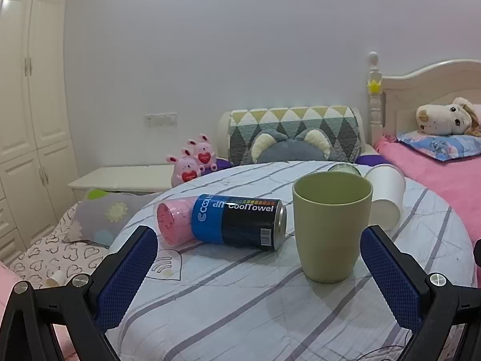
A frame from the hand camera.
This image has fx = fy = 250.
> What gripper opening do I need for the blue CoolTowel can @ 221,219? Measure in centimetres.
6.0 centimetres
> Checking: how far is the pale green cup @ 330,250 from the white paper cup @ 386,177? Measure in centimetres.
17.0 centimetres
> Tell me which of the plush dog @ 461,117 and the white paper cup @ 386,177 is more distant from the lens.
The plush dog
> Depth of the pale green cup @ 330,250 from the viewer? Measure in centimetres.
20.5 centimetres
